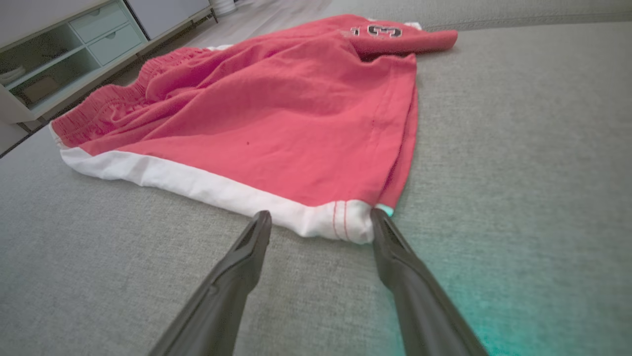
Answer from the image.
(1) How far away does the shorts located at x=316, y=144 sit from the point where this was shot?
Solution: 14.1 cm or so.
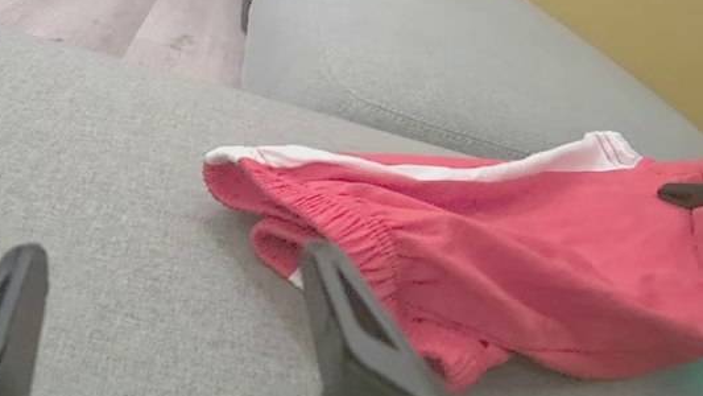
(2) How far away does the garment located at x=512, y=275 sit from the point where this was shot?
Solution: 24.4 cm or so.
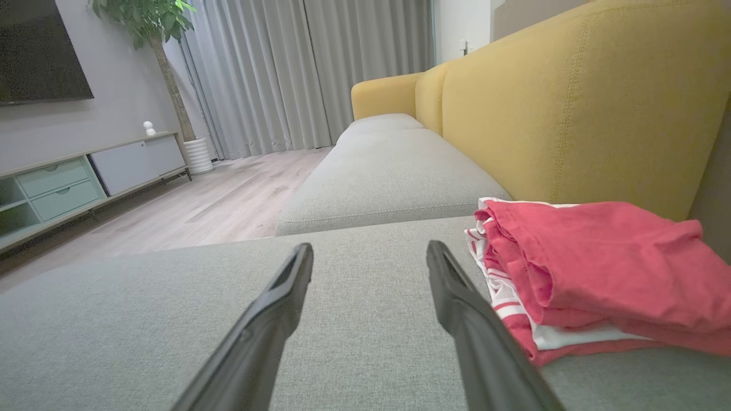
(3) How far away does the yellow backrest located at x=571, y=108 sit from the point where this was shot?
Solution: 46.8 cm or so.
